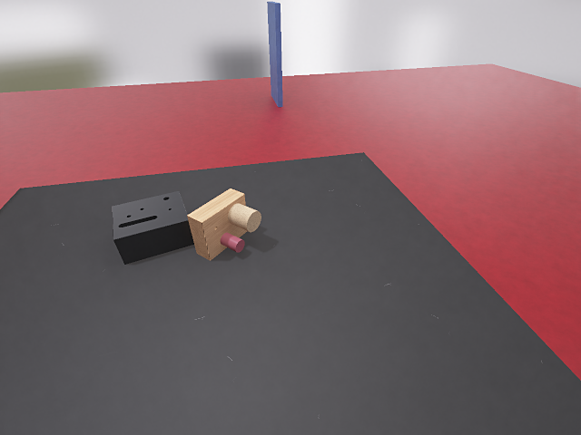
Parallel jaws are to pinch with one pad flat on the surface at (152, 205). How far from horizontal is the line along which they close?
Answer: 90°
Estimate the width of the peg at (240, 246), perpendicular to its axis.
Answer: 21 mm
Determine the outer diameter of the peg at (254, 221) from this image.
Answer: 35 mm
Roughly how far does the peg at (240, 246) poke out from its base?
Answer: 33 mm
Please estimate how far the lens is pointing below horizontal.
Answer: 36°
